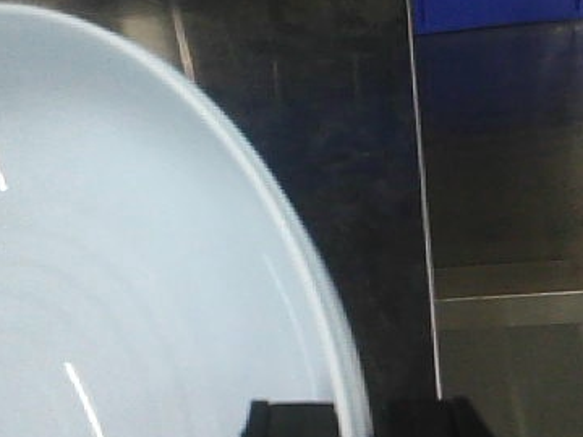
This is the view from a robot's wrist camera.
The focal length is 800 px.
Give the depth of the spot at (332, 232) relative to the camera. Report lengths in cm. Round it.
The camera is 33 centimetres from the spot at (332, 232).
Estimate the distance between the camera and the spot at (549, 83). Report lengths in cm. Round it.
I'd say 97 centimetres.
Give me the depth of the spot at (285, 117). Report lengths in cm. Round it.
The spot at (285, 117) sits about 38 centimetres away.
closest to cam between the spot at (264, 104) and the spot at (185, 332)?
Should be the spot at (185, 332).
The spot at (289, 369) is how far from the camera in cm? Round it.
Close to 14 centimetres.
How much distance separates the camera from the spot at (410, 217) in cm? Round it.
I'd estimate 32 centimetres.
